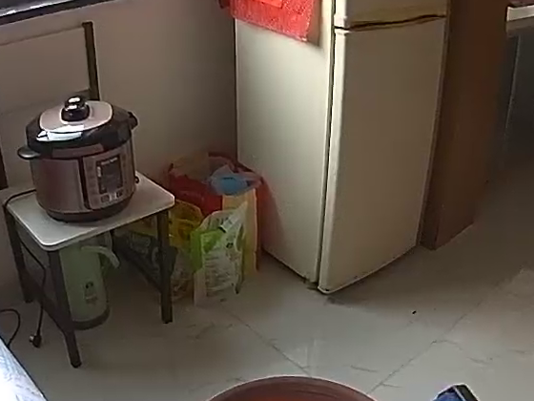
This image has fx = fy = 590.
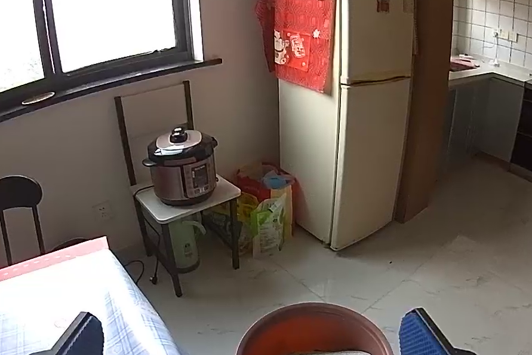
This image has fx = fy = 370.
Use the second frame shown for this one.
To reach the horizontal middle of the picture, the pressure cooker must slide right.
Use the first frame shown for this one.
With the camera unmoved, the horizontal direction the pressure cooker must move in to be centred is right.
